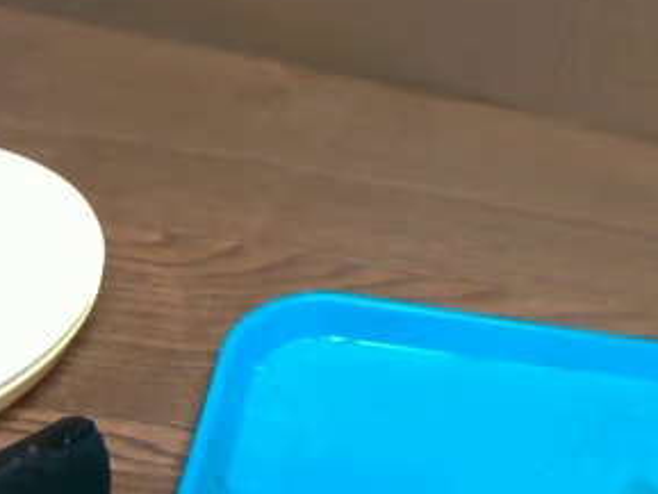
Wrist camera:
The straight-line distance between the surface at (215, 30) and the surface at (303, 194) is 22.8 centimeters.
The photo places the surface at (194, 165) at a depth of 45.9 centimeters.
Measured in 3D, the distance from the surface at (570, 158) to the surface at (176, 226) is 30.0 centimeters.
